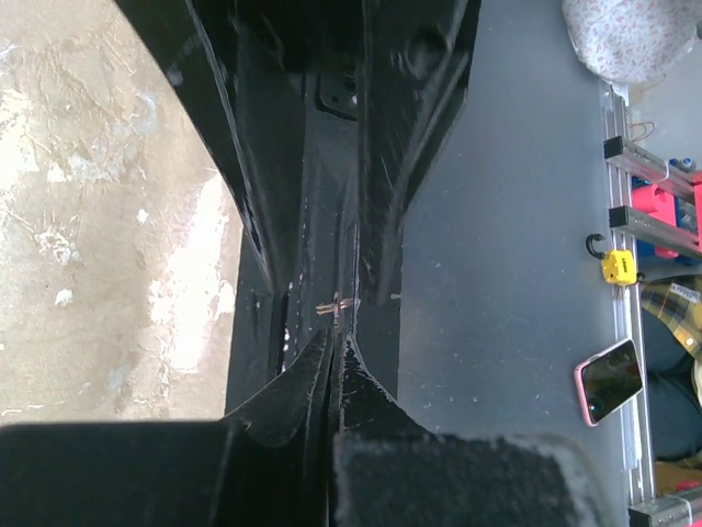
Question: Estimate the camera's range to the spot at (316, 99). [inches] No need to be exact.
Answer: around 15 in

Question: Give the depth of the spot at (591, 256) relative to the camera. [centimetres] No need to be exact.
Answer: around 61 cm

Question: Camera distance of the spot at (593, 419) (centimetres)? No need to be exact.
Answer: around 54 cm

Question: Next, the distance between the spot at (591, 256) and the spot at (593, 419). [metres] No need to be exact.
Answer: around 0.22 m

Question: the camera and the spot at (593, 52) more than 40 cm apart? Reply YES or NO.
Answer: YES

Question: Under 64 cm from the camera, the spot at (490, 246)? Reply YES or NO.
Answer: YES

